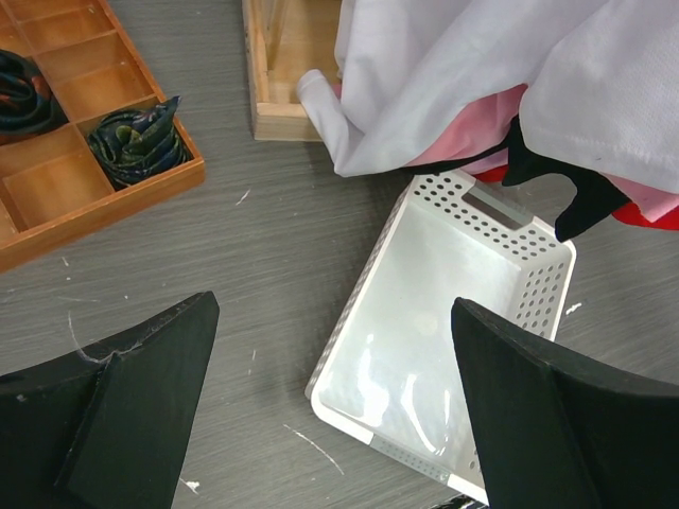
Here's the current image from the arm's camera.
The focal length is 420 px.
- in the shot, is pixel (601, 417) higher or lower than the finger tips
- Lower
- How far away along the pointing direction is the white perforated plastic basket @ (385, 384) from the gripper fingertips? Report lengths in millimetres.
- 97 mm
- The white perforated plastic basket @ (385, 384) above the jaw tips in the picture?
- No
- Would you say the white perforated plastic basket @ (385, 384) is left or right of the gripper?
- Right
